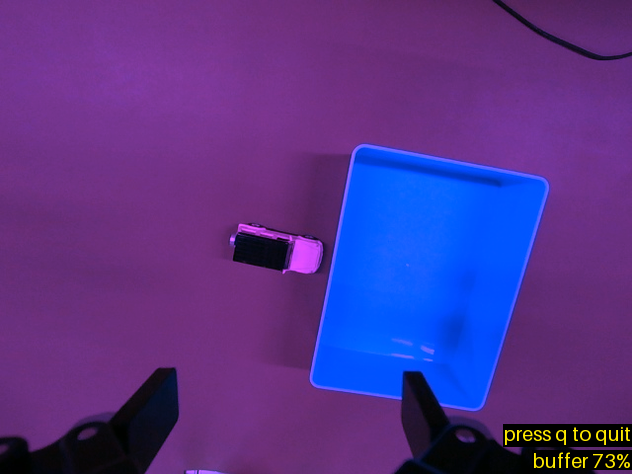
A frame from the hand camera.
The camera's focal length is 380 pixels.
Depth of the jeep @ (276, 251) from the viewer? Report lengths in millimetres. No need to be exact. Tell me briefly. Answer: Its depth is about 510 mm.
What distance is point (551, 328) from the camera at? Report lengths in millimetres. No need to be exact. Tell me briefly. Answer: Its depth is about 563 mm.
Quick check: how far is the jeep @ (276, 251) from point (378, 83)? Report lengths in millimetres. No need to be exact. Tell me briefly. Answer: Just about 257 mm.
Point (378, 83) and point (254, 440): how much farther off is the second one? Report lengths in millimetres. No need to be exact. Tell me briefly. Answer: Estimated 108 mm.
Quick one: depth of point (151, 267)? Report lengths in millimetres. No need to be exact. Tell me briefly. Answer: Approximately 545 mm.
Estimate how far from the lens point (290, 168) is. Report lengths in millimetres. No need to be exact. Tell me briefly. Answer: Roughly 516 mm from the viewpoint.
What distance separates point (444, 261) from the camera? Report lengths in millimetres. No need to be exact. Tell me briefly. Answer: It's 547 mm away.
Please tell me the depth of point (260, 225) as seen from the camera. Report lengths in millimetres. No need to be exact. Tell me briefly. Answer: 532 mm.
